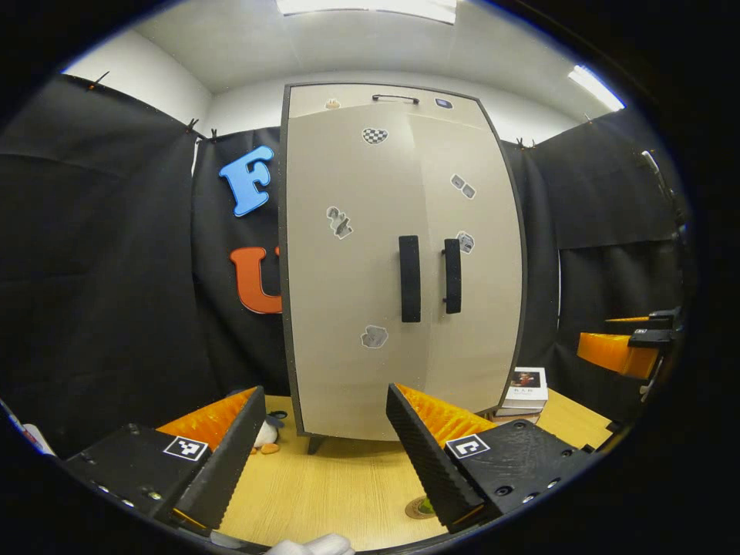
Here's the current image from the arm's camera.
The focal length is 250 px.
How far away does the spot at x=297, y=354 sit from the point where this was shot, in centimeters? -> 41.6 cm.
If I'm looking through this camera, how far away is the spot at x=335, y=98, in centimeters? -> 40.6 cm.
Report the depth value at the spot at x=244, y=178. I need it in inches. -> 34.2 in.
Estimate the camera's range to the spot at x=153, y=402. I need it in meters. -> 0.496 m.
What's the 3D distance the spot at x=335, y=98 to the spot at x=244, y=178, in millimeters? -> 654 mm.
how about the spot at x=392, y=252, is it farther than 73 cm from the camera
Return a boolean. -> False
